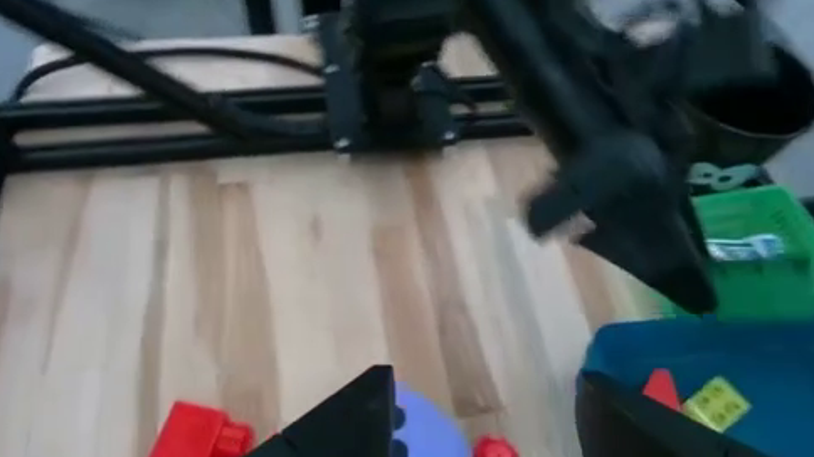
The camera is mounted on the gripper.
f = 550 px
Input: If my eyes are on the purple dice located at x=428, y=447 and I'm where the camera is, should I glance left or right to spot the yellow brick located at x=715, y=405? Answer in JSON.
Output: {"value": "right"}
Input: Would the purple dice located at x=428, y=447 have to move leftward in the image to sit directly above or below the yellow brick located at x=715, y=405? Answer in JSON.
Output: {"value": "no"}
